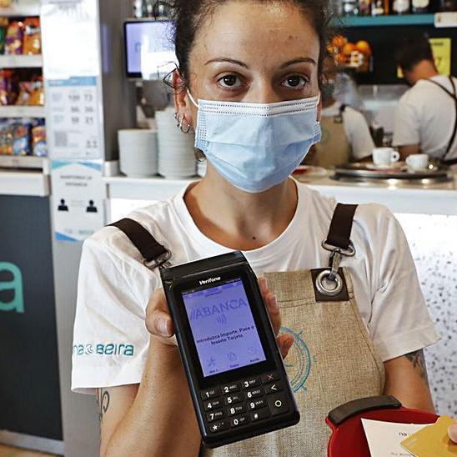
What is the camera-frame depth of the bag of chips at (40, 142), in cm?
313.3
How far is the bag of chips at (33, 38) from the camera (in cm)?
304.7
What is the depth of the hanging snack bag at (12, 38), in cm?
307.0
